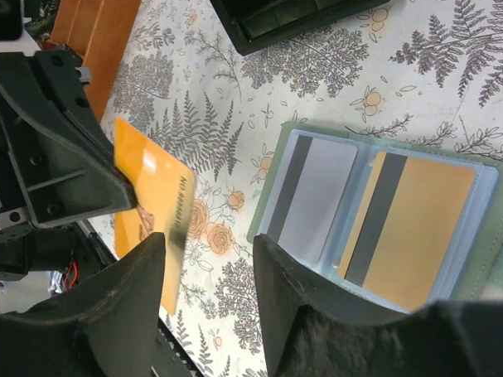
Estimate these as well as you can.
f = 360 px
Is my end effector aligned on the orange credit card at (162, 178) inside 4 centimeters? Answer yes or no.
Yes
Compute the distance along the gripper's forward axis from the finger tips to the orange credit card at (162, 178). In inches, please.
0.6 inches ahead.
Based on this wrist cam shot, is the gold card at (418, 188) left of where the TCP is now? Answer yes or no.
No
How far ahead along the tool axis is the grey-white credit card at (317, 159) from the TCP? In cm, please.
The grey-white credit card at (317, 159) is 10.4 centimeters ahead.
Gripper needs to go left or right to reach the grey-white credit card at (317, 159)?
I'm going with right.
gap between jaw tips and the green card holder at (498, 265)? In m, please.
My estimate: 0.155 meters.
